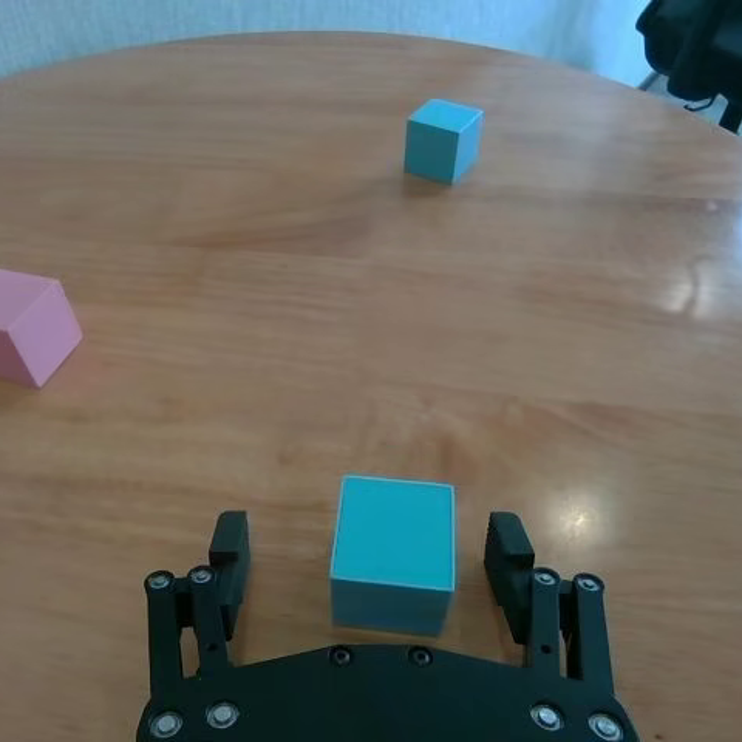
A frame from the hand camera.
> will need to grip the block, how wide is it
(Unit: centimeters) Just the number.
3.0
